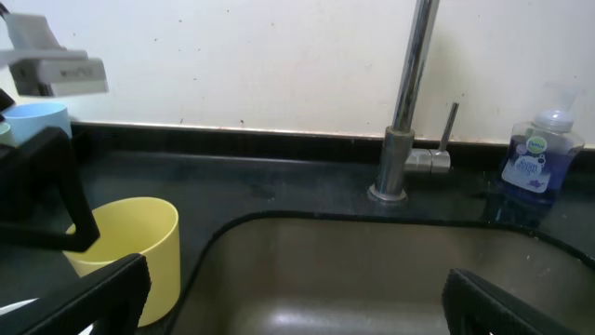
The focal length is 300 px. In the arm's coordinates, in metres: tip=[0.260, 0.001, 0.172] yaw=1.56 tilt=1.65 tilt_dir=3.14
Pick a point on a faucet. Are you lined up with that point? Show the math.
Faucet: at (409, 103)
Where the gripper would land if lowered vertically: below the image
Gap right in the image ≈ 0.111 m
Gap up in the image ≈ 0.286 m
Image right, in the arm's axes = (cos(yaw), sin(yaw)) = (cos(1.56), sin(1.56)) = (0.011, 1.000)
Image up, in the arm's axes = (-sin(yaw), cos(yaw)) = (-1.000, 0.011)
Move = gap right × image right + gap up × image up = 0.111 × (0.011, 1.000) + 0.286 × (-1.000, 0.011) = (-0.285, 0.114) m
Target = tip + move = (0.260, 0.001) + (-0.285, 0.114) = (-0.025, 0.115) m
Distance to move = √((-0.285)² + 0.114²) = 0.307 m
Lined up (within 0.02 m)? 0.307 ≥ 0.02, so no
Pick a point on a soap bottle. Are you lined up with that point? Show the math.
Soap bottle: at (539, 158)
Where the gripper would land if lowered vertically: below the image
Gap right in the image ≈ 0.293 m
Gap up in the image ≈ 0.296 m
Image right, in the arm's axes = (cos(yaw), sin(yaw)) = (cos(1.56), sin(1.56)) = (0.011, 1.000)
Image up, in the arm's axes = (-sin(yaw), cos(yaw)) = (-1.000, 0.011)
Move = gap right × image right + gap up × image up = 0.293 × (0.011, 1.000) + 0.296 × (-1.000, 0.011) = (-0.293, 0.296) m
Target = tip + move = (0.260, 0.001) + (-0.293, 0.296) = (-0.033, 0.297) m
Distance to move = √((-0.293)² + 0.296²) = 0.416 m
Lined up (within 0.02 m)? 0.416 ≥ 0.02, so no
